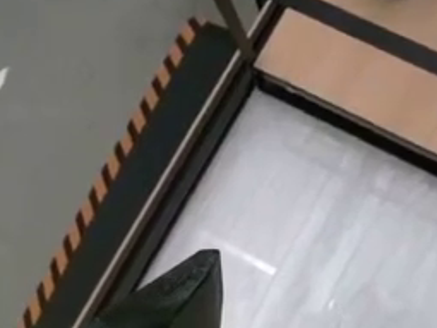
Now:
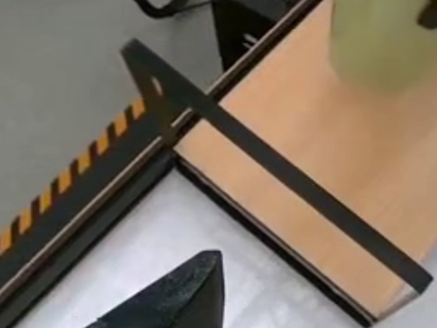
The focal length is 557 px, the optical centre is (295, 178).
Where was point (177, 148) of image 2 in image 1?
[257, 64]
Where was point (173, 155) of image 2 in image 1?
[255, 72]
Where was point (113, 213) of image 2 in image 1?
[210, 143]
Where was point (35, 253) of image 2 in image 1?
[146, 197]
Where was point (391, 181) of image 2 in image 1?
out of view
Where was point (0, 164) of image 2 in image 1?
[63, 141]
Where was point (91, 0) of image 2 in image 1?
out of view
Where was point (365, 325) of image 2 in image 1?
out of view
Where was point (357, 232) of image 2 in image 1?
out of view
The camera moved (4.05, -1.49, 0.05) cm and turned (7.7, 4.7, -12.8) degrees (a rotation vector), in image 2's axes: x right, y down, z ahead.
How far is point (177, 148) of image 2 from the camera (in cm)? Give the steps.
In image 1: (257, 64)
Lens distortion: small
Without the rotation = (257, 64) rotated by (-7.7, -4.7, 12.8) degrees = (230, 129)
Parallax in x = 230 - 177 = 53 px
Pixels from centre = 230 - 295 = -65 px
Depth = (focal length * move right - pixels from centre * move ahead) / parallax = (557 * 4.05 - (-65) * 0.05) / 53 = (2255.85 - (-3.25)) / 53 = 2259.1 / 53 = 42.6 cm
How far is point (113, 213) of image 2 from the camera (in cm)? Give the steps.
In image 1: (210, 143)
Lens distortion: small
Without the rotation = (210, 143) rotated by (-7.7, -4.7, 12.8) degrees = (165, 194)
Parallax in x = 165 - 113 = 52 px
Pixels from centre = 165 - 295 = -130 px
Depth = (focal length * move right - pixels from centre * move ahead) / parallax = (557 * 4.05 - (-130) * 0.05) / 52 = (2255.85 - (-6.5)) / 52 = 2262.35 / 52 = 43.5 cm
